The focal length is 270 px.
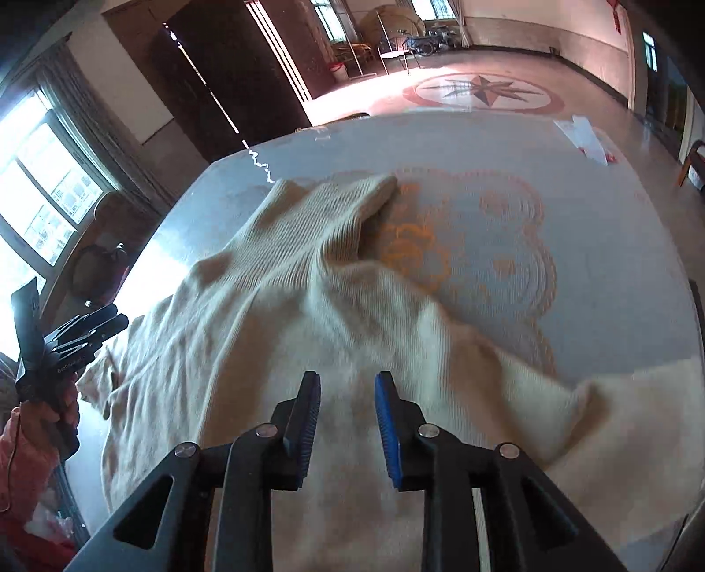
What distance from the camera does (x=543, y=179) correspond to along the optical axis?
0.605ft

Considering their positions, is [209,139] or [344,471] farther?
[209,139]

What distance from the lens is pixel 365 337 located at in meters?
0.163

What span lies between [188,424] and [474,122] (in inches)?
17.98

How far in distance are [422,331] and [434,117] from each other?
327 mm

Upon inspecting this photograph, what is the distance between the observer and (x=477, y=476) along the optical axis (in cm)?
6.3

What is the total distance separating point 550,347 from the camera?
0.124m

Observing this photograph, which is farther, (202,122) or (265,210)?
(202,122)

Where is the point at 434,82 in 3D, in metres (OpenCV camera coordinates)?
(1.163, -3.002, 2.528)

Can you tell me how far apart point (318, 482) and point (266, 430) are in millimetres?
80

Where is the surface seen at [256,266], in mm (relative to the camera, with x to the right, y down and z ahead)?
(-81, -37, 231)

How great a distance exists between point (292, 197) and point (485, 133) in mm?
245

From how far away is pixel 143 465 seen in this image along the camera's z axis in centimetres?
17.2

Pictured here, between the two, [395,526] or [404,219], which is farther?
[404,219]

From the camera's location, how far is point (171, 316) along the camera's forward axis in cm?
25.7

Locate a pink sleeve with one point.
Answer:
[22, 462]

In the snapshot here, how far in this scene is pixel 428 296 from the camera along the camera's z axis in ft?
0.515

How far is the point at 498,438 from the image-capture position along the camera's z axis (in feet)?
0.339
